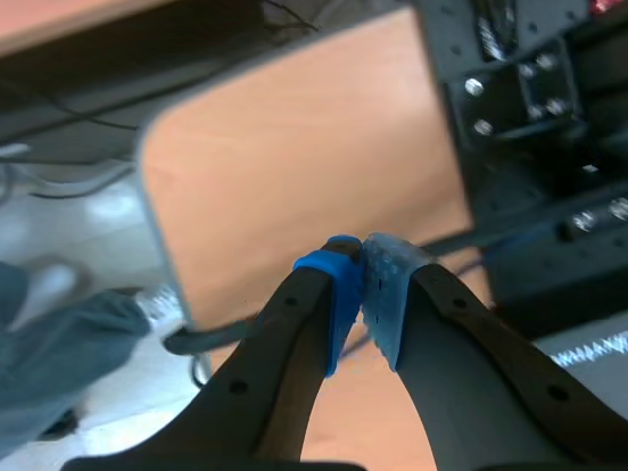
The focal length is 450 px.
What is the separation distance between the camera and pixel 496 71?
313 mm

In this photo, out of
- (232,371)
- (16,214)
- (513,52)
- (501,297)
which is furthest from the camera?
(16,214)

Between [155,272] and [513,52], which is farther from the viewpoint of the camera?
[155,272]

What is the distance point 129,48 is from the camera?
0.490 meters

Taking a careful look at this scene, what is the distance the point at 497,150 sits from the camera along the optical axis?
335 mm

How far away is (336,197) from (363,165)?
0.032m

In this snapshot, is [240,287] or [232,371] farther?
[240,287]

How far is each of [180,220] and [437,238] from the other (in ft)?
0.659

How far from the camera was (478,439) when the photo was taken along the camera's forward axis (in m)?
0.076

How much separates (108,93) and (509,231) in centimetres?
46.4

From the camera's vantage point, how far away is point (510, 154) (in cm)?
33.6

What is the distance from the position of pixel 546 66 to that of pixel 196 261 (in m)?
0.283

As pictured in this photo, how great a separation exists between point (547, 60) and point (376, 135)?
123mm

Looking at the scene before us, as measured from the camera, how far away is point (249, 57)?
52.4 cm

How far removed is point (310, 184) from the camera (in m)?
0.344

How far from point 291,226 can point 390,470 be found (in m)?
0.223

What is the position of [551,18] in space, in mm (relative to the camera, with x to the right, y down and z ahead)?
(175, -160, 323)

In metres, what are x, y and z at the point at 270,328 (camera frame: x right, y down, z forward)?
(-0.008, 0.017, 0.083)

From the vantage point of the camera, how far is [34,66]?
1.543ft

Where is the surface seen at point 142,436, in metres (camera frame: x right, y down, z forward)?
(-0.437, 0.514, 1.140)

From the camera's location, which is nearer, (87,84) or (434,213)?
(434,213)

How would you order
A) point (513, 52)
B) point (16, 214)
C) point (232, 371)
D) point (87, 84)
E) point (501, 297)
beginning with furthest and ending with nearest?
point (16, 214)
point (87, 84)
point (501, 297)
point (513, 52)
point (232, 371)

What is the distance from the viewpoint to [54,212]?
1.086 m
